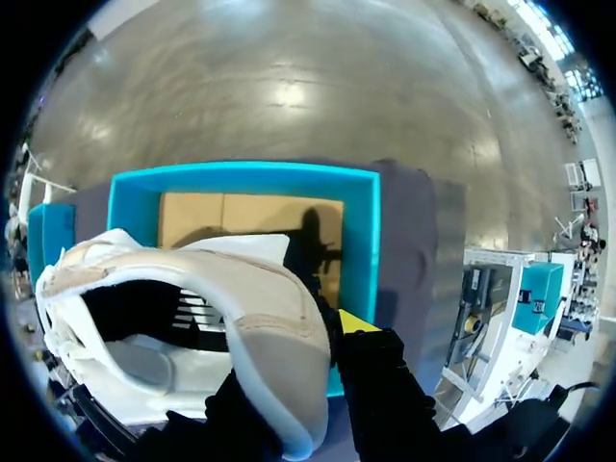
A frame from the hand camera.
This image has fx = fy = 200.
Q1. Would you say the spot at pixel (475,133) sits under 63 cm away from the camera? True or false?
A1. false

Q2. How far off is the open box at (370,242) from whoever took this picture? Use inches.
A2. Looks like 9.0 in.

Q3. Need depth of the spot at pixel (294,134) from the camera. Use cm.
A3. Somewhere near 113.4 cm.

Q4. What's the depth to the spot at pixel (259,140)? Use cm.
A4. It's 109.6 cm away.

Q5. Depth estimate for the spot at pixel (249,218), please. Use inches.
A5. Estimated at 12.8 in.

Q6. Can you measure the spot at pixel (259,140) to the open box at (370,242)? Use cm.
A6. That's roughly 113.9 cm.

